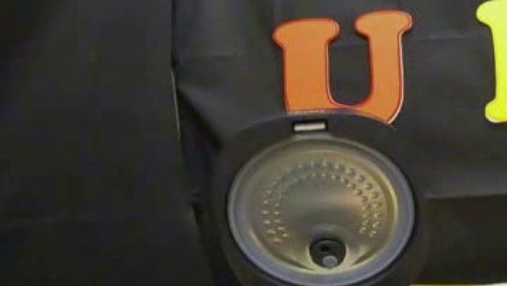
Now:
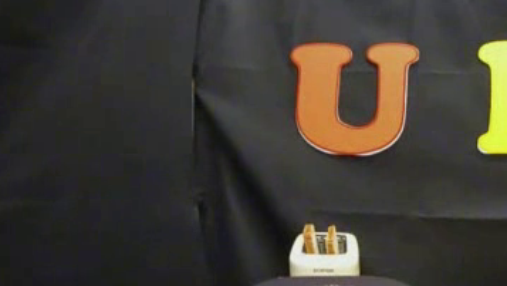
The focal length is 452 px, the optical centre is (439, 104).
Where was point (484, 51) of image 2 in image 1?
[483, 11]
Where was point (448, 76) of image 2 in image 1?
[446, 41]
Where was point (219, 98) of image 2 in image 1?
[201, 90]
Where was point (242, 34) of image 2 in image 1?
[219, 19]
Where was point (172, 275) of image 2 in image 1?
[175, 283]
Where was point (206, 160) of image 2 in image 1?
[196, 156]
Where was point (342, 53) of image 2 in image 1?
[329, 27]
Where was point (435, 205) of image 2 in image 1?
[446, 184]
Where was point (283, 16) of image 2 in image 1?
out of view
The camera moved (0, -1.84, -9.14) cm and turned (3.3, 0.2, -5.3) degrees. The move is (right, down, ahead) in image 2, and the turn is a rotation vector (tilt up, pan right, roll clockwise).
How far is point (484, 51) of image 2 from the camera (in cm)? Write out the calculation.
Same point in image 1: (483, 11)
Lens distortion: too large to triangulate
Depth by eye ≈ 103.8 cm
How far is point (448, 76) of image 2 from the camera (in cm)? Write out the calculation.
Same point in image 1: (446, 41)
Lens distortion: too large to triangulate
Depth by eye ≈ 104.0 cm
